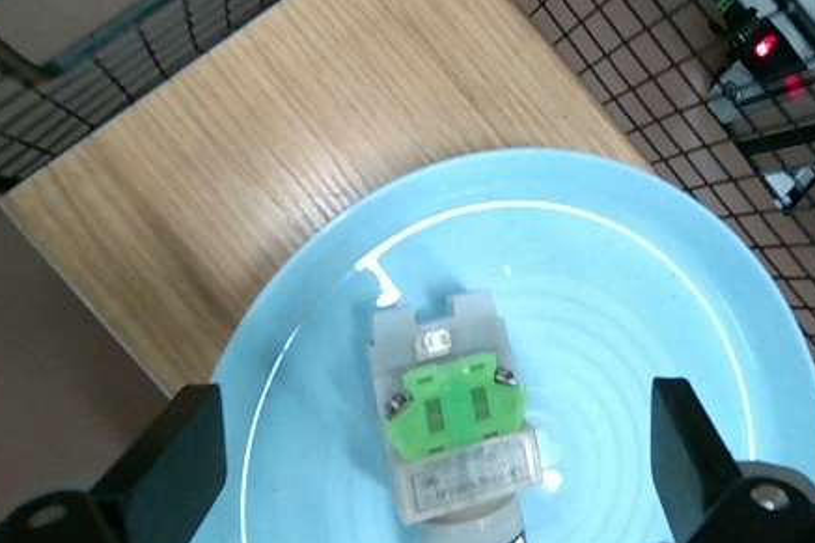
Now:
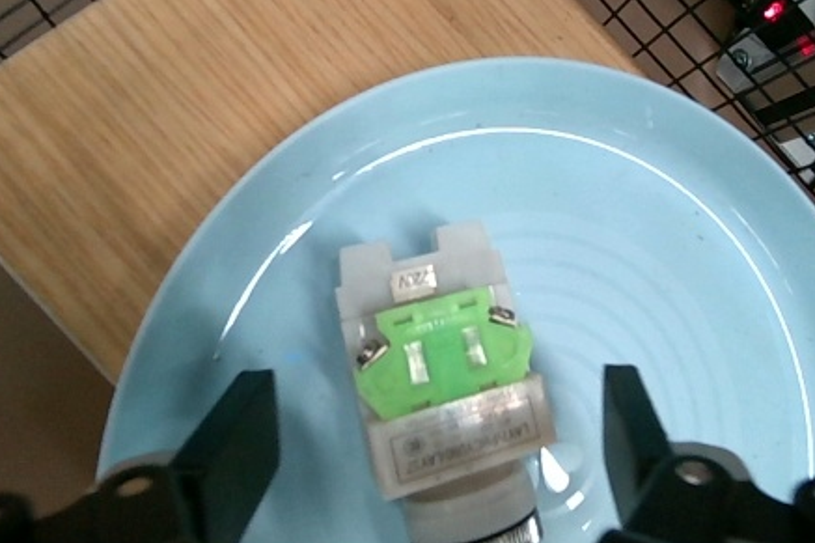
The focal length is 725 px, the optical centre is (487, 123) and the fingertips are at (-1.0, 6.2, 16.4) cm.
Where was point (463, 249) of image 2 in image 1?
[474, 316]
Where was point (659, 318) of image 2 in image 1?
[632, 365]
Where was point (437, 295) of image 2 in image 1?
[452, 357]
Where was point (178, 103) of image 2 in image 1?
[236, 173]
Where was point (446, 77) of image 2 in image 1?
[467, 164]
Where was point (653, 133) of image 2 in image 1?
[641, 210]
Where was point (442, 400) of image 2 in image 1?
[453, 446]
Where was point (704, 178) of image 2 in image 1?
[682, 247]
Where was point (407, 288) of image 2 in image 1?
[427, 348]
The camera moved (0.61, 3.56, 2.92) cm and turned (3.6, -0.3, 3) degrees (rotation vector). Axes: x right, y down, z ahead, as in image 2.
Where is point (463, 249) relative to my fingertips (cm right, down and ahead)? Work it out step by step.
In image 1: (474, 316)
Lens distortion: small
With the camera's turn undone = (474, 316) rotated by (-3.6, 0.3, -3) degrees = (489, 366)
Parallax in y = 366 - 249 = 117 px
Pixels from centre = 366 - 123 = 243 px
Depth = (focal length · move down - pixels from centre · move ahead) / parallax = (725 · 3.56 - 243 · 2.92) / 117 = (2581 - 709.56) / 117 = 1871.44 / 117 = 16.0 cm
Right of the camera = (x - centre x) · depth / focal length = (463 - 487) · 16.0 / 725 = -0.5 cm
Down from the camera = (y - centre y) · depth / focal length = (249 - 123) · 16.0 / 725 = 2.8 cm
Offset = (right, down, depth) - fingertips = (-0.5, 2.8, 16.0) - (-1.0, 6.2, 16.4) = (0.5, -3.4, -0.4) cm
Between the fingers? no
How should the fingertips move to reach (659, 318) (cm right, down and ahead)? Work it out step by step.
In image 1: (632, 365)
Lens distortion: small
With the camera's turn undone = (632, 365) rotated by (-3.6, 0.3, -3) degrees = (653, 409)
Parallax in y = 409 - 318 = 91 px
Pixels from centre = 409 - 123 = 286 px
Depth = (focal length · move down - pixels from centre · move ahead) / parallax = (725 · 3.56 - 286 · 2.92) / 91 = (2581 - 835.12) / 91 = 1745.88 / 91 = 19.2 cm
Right of the camera = (x - centre x) · depth / focal length = (659 - 487) · 19.2 / 725 = 4.6 cm
Down from the camera = (y - centre y) · depth / focal length = (318 - 123) · 19.2 / 725 = 5.2 cm
Offset = (right, down, depth) - fingertips = (4.6, 5.2, 19.2) - (-1.0, 6.2, 16.4) = (5.6, -1.0, 2.8) cm
Between the fingers? no
